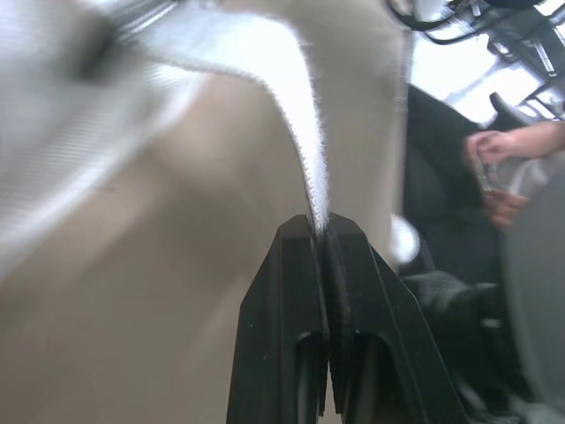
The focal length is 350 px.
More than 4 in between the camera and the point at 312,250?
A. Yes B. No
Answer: B
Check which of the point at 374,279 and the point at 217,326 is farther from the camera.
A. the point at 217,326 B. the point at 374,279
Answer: A
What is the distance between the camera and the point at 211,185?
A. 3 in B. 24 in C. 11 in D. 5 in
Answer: D
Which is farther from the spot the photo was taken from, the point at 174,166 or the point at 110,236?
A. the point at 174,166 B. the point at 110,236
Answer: A
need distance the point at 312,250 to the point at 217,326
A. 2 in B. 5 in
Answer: A
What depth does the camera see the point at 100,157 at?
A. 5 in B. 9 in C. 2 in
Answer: A
